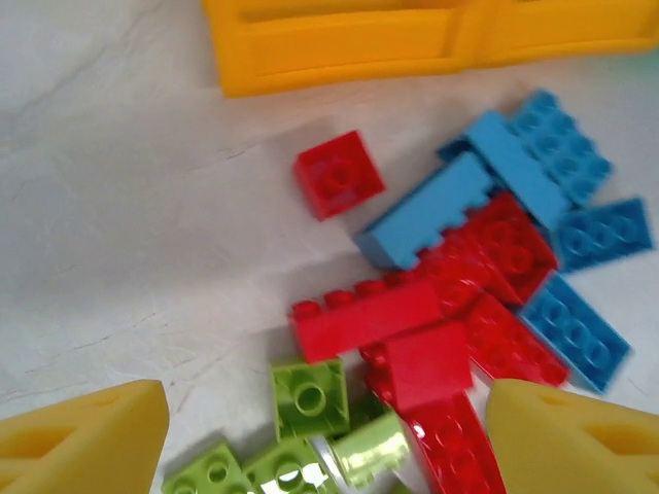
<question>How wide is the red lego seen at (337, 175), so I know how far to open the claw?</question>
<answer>1.4 inches</answer>
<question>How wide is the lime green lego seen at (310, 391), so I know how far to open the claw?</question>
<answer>1.2 inches</answer>
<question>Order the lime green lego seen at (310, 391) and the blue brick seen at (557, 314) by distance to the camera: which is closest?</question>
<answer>The lime green lego</answer>
